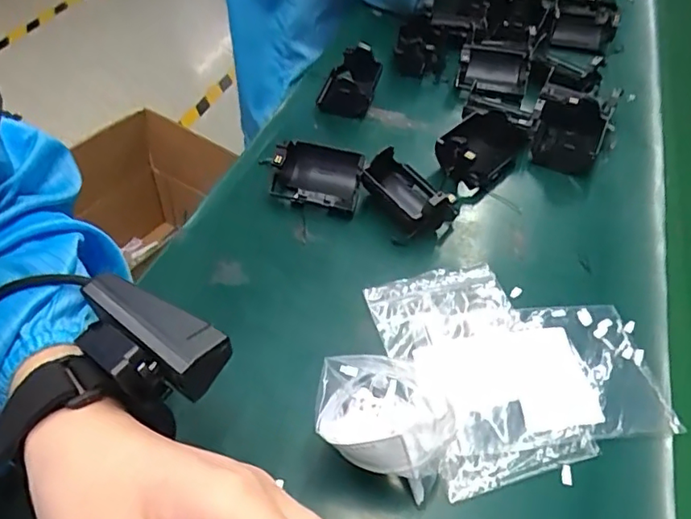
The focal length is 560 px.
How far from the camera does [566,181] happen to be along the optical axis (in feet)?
1.633

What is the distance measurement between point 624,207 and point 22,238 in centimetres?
44.4

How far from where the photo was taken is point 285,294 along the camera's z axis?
397 mm

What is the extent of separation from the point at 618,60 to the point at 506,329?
0.433 m

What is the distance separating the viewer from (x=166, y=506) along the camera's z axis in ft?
0.627

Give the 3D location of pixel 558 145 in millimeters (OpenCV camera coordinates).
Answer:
(187, -100, 487)

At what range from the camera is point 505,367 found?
359mm

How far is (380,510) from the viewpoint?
0.307 meters

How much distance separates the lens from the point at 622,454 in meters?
0.324

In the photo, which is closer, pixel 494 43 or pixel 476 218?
pixel 476 218

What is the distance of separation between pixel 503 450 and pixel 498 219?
0.670 ft

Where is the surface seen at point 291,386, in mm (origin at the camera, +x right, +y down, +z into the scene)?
(-34, 81, 356)

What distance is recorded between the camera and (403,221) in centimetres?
43.3

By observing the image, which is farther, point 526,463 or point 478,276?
point 478,276

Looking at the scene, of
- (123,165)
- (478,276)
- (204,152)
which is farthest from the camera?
(123,165)

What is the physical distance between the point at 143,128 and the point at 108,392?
1.138 m

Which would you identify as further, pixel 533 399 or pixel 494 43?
pixel 494 43

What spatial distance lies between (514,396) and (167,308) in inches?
8.54

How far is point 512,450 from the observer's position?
1.060 feet

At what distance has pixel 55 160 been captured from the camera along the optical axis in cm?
35.7

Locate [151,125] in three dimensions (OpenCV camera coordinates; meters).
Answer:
(-0.435, -0.300, 1.245)

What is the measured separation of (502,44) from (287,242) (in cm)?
37.4

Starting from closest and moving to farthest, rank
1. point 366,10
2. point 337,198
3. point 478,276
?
point 478,276 < point 337,198 < point 366,10
